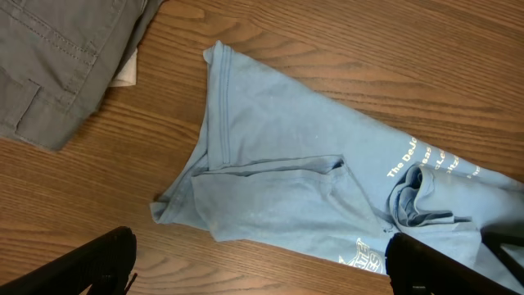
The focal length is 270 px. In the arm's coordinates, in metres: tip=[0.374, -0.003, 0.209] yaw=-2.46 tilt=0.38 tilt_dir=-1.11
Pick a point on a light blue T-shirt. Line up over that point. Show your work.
Light blue T-shirt: pixel (308, 180)
Going straight down, the gripper lands at: (246, 162)
Offset right in the picture ≈ 0.070 m
Offset up in the picture ≈ -0.021 m
Picture right, in the arm's axes = (cos(yaw), sin(yaw)) = (cos(-2.46), sin(-2.46)) = (-0.777, -0.630)
Picture up, in the arm's axes = (-sin(yaw), cos(yaw)) = (0.630, -0.777)
Move = offset right × picture right + offset up × picture up = 0.070 × (-0.777, -0.630) + (-0.021) × (0.630, -0.777) = (-0.068, -0.028) m
Target = tip + move = (0.374, -0.003) + (-0.068, -0.028) = (0.306, -0.031) m
Distance to move = √((-0.068)² + (-0.028)²) = 0.074 m
Lined up before the move (within 0.02 m)? 0.074 ≥ 0.02, so no
